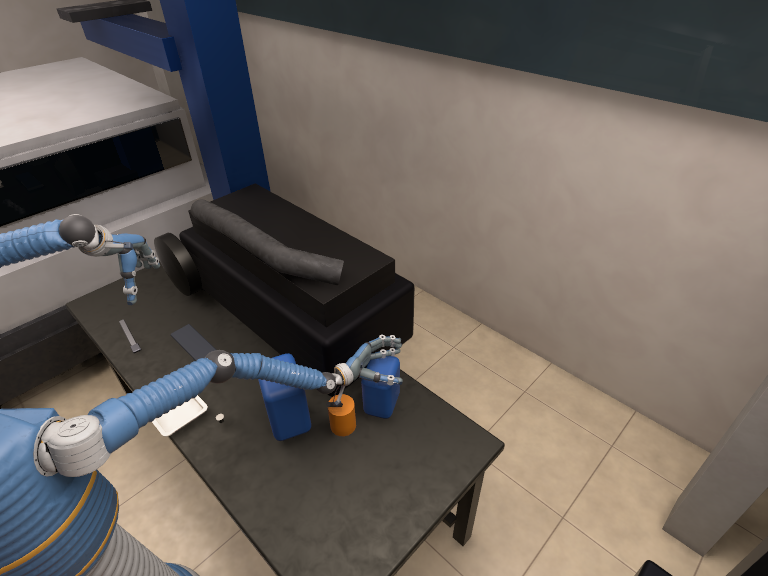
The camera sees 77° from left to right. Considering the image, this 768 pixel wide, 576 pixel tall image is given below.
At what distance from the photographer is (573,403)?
3165mm

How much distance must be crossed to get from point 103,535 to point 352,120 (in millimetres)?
3115

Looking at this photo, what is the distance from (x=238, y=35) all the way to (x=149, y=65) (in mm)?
3882

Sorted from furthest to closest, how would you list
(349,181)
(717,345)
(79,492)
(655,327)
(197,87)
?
1. (349,181)
2. (655,327)
3. (717,345)
4. (197,87)
5. (79,492)

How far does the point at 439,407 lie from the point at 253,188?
61.99 inches

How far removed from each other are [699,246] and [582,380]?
127.3 centimetres

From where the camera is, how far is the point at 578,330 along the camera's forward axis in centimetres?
313.3

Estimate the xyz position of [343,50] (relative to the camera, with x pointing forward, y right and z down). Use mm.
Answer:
(3448, -289, -1694)

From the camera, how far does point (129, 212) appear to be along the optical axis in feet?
10.751

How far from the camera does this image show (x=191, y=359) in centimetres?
237.7

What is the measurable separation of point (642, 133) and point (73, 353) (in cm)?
361.6

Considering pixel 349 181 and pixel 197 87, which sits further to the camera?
pixel 349 181

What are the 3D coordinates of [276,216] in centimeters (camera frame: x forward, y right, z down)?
(247.2, -55.0, -36.6)

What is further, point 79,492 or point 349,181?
point 349,181

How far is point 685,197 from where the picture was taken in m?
2.310

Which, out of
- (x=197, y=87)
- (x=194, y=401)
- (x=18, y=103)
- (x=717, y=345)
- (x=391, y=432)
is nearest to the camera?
(x=391, y=432)

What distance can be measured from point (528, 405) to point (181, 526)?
7.114 ft

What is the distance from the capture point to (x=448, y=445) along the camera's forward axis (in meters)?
1.980

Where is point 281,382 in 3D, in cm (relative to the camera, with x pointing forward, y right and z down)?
(171.5, -36.4, 33.5)

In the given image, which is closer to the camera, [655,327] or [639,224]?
[639,224]

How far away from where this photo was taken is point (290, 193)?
4905mm

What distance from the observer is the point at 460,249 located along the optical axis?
355.2 cm

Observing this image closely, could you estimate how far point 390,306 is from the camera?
2163 mm
